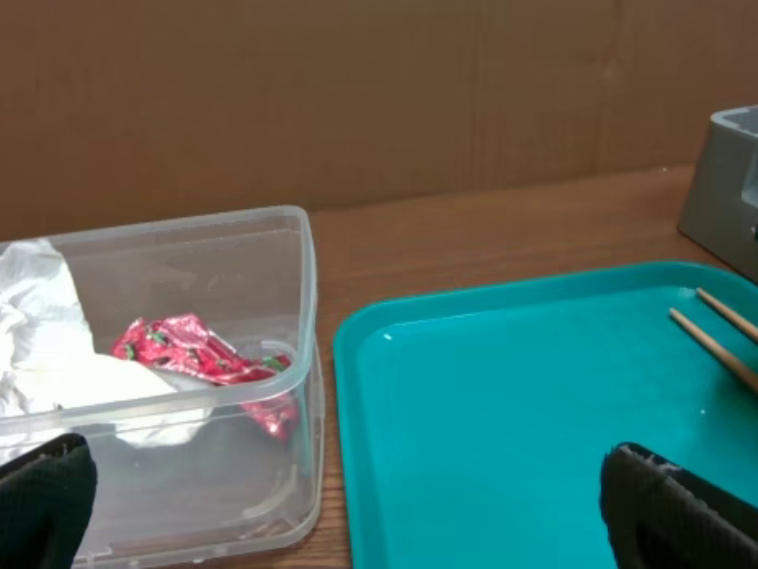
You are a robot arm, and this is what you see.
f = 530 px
Compute the distance between the fingertips and the red wrapper.
A) 0.28 meters
B) 0.15 meters
A) 0.28 meters
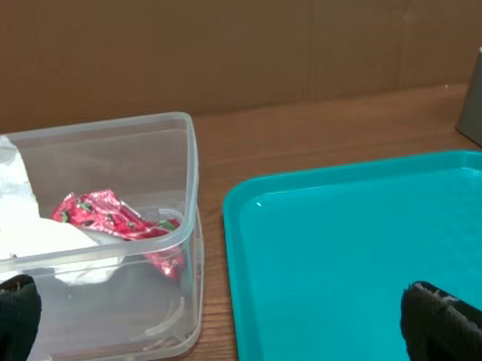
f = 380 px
Compute the distance between the fingertips and the red wrapper.
A) 2.18 meters
B) 1.10 meters
C) 0.28 meters
D) 0.56 meters
C) 0.28 meters
